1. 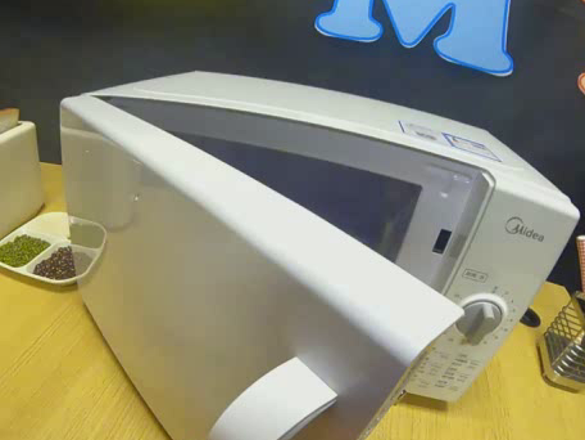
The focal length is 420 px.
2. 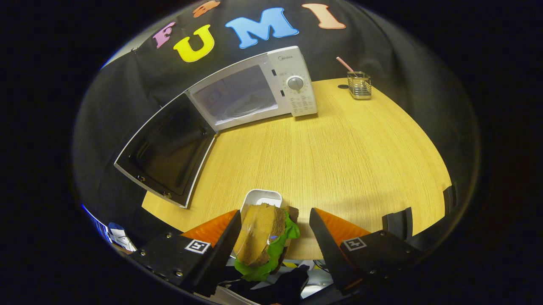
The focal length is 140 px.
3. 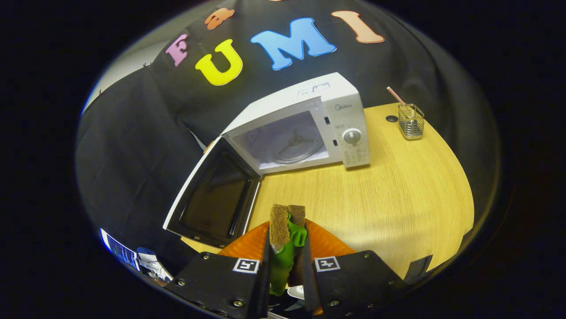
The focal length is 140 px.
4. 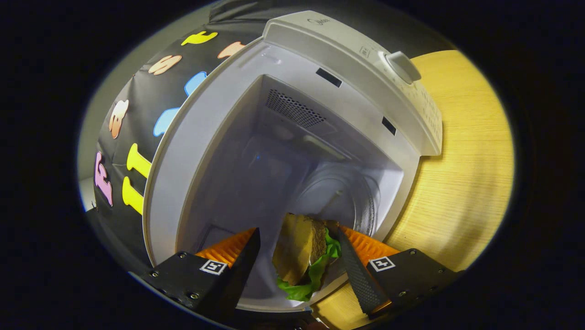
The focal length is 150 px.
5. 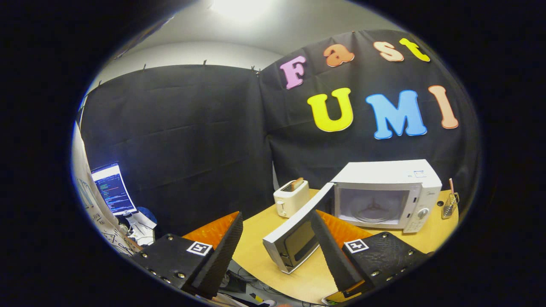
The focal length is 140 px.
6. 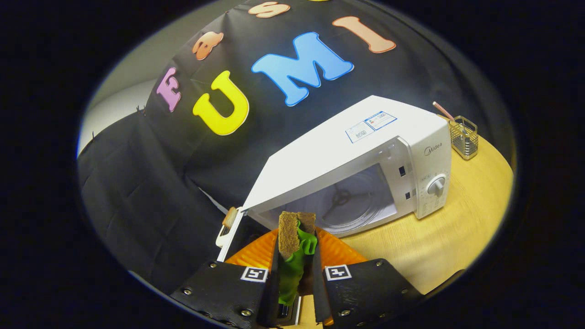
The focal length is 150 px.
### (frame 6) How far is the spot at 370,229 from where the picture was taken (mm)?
305 mm.

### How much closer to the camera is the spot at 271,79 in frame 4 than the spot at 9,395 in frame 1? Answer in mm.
195 mm.

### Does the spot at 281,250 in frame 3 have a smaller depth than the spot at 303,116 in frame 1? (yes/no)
Yes.

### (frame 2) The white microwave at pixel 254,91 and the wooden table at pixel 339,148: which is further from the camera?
The white microwave.

